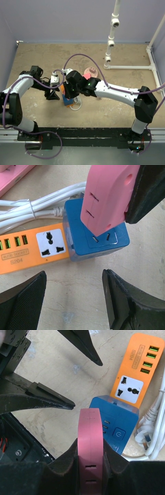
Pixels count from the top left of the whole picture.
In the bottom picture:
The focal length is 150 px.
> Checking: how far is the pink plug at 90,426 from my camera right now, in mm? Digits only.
102
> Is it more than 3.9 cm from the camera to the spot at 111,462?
yes
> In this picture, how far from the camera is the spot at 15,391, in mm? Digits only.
126
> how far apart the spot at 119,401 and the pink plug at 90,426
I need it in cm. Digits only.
12.8
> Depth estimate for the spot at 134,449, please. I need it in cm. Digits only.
25.6
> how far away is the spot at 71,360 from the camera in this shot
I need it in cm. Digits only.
28.3
